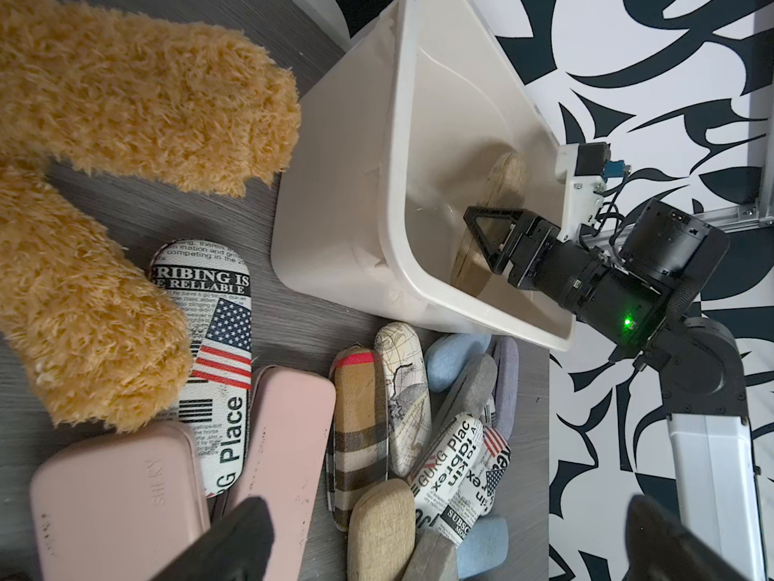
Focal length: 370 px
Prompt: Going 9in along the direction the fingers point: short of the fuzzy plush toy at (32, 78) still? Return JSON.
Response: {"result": false}

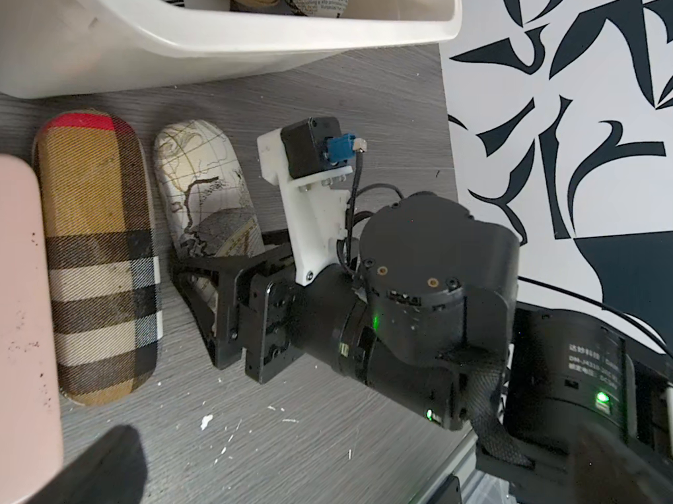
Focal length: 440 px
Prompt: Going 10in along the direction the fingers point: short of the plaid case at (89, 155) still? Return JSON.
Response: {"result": false}

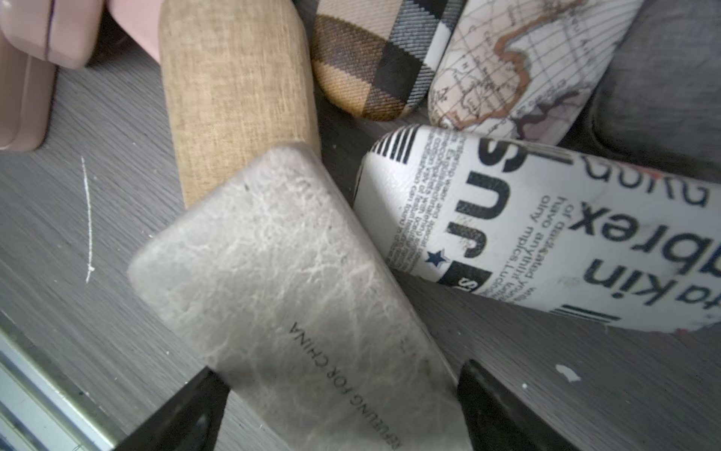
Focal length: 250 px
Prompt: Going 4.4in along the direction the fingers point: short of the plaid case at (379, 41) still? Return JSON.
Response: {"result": false}

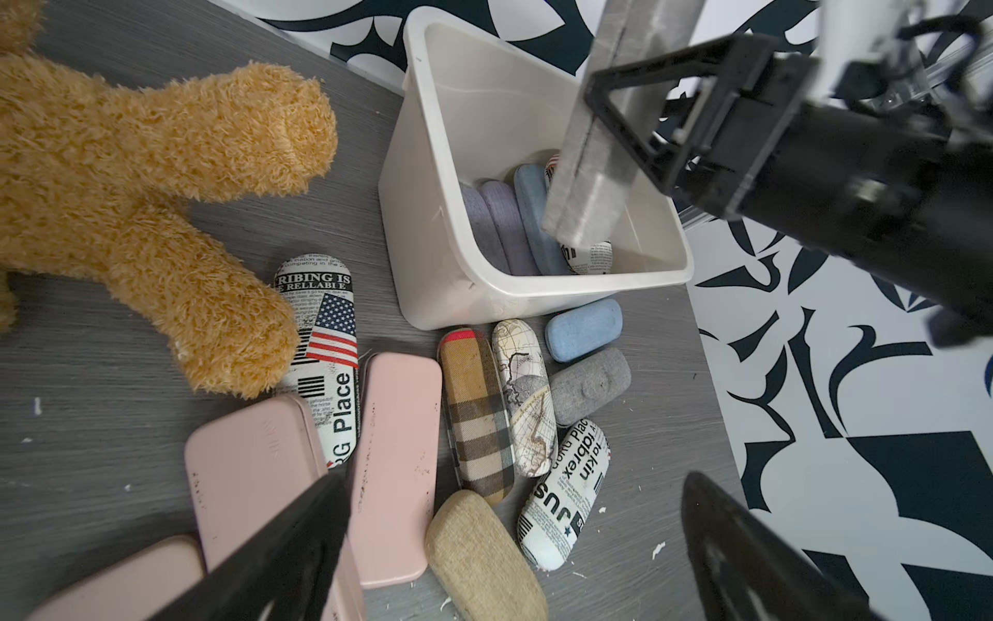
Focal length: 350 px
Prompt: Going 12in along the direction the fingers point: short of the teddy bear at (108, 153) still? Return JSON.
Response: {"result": false}

